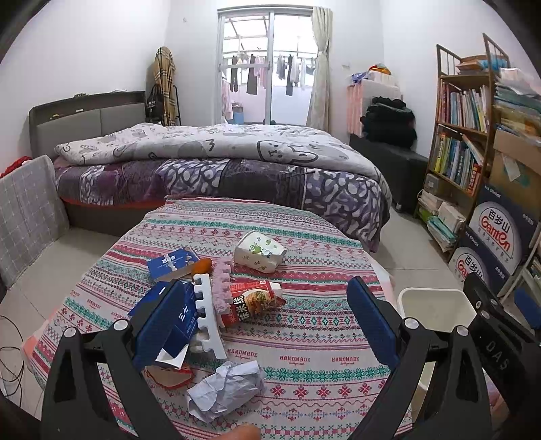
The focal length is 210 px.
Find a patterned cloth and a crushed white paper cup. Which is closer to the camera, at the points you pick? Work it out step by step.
Patterned cloth: pixel (324, 381), depth: about 20.3 cm
Crushed white paper cup: pixel (260, 253), depth: about 37.0 cm
Depths: 20.3 < 37.0
Closer: patterned cloth
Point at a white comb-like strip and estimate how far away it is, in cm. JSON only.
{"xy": [207, 323], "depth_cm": 23.3}
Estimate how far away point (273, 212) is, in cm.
57.2
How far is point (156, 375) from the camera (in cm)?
18.2
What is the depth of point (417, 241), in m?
0.93
